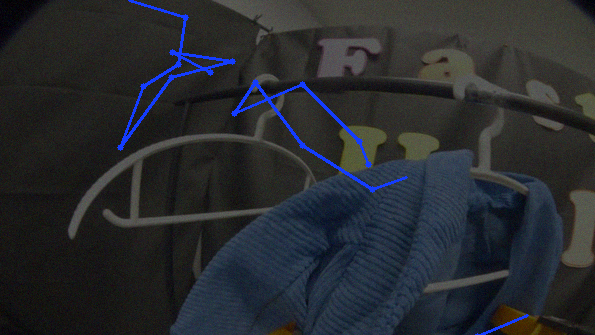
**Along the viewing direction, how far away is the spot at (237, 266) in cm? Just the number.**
12.1

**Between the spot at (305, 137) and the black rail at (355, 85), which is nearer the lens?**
black rail at (355, 85)

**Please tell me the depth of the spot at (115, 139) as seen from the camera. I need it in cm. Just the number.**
70.1

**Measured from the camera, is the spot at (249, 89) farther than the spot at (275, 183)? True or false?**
false

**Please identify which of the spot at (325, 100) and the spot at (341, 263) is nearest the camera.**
spot at (341, 263)

